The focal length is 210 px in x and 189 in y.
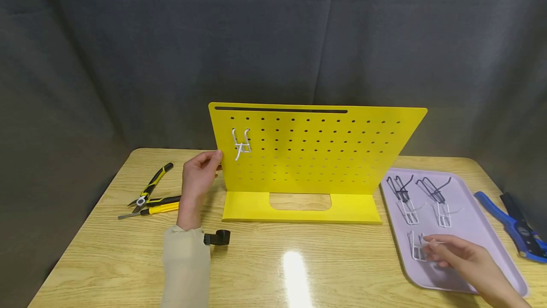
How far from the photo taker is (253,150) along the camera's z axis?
0.419 m

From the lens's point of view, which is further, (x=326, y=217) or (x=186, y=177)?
(x=326, y=217)

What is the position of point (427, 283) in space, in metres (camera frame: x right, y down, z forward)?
(0.287, 0.264, 0.397)

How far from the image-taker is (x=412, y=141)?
58.8cm

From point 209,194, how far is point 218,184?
3.8 centimetres

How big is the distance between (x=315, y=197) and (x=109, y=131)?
20.02 inches

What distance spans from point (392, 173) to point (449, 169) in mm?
174

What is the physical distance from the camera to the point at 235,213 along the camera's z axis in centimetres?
48.1

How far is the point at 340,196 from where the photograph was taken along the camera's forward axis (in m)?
0.524

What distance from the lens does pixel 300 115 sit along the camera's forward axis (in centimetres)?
36.5

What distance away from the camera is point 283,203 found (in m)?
0.504

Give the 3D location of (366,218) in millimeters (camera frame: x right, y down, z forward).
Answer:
(214, 159, 484)

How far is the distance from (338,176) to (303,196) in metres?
0.101

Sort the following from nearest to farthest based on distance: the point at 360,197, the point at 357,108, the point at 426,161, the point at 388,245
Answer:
the point at 357,108, the point at 388,245, the point at 360,197, the point at 426,161

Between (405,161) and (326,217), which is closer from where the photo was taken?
(326,217)

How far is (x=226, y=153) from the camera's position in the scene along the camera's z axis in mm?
429

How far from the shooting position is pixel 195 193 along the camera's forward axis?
363 millimetres

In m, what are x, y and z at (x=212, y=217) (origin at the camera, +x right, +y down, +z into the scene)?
(-0.134, 0.156, 0.479)

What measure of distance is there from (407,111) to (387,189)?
253mm

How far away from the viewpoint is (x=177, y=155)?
0.616m

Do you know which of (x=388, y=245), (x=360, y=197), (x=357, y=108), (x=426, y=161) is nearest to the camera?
(x=357, y=108)

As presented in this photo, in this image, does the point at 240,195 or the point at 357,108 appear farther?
the point at 240,195

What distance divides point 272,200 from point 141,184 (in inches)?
13.04
